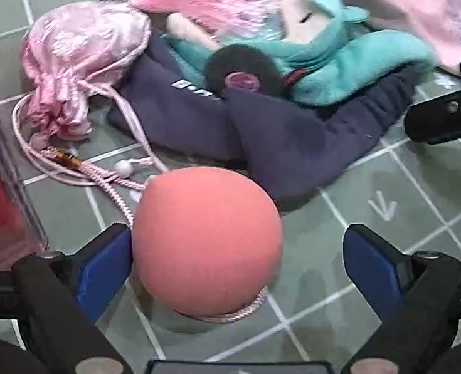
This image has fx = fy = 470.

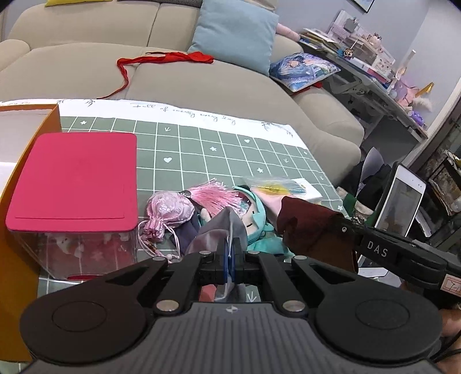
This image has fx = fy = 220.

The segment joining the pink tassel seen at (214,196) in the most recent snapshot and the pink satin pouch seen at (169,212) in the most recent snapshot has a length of 76 millimeters.
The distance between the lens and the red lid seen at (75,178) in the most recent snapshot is 142 millimeters.
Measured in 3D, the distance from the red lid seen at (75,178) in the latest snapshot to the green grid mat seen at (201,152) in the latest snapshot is 279 millimeters.
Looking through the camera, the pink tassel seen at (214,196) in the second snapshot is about 305 millimeters away.
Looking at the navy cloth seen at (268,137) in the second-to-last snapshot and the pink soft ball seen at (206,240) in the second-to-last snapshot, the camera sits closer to the pink soft ball.
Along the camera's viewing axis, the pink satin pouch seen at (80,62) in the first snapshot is 186 millimeters out.
